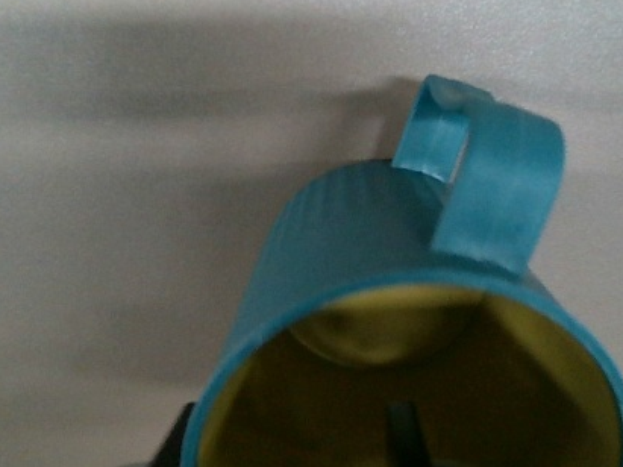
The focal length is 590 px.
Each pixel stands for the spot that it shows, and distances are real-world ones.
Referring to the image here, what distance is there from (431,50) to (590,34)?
0.157 ft

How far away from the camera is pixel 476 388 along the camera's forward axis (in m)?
0.162

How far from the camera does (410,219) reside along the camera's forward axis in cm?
12.3

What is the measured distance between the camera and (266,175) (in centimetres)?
18.9

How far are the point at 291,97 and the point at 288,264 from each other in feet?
0.247

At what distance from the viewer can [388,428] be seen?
0.476ft

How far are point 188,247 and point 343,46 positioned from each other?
0.271 ft

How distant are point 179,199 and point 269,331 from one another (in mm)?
103

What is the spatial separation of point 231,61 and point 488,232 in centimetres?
10.4

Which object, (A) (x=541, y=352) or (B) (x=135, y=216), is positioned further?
(B) (x=135, y=216)

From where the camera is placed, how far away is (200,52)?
176 mm

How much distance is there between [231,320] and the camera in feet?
0.681

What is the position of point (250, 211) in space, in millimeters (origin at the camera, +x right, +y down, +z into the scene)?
(-20, -7, 193)

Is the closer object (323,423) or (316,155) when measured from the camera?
(323,423)

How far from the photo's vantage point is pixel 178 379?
0.710 feet

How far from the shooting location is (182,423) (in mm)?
146

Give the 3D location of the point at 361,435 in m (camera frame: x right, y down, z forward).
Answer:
(0.014, 0.056, 0.163)

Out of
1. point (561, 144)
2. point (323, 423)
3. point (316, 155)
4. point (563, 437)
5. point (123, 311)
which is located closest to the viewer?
point (561, 144)

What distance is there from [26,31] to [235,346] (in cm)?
13.0

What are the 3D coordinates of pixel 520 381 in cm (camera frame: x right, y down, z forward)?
(5.3, 3.7, 14.7)

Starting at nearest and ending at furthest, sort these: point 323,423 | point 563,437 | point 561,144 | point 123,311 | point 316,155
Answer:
point 561,144
point 563,437
point 323,423
point 316,155
point 123,311

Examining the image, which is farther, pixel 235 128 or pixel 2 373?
pixel 2 373

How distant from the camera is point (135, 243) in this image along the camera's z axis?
0.199m
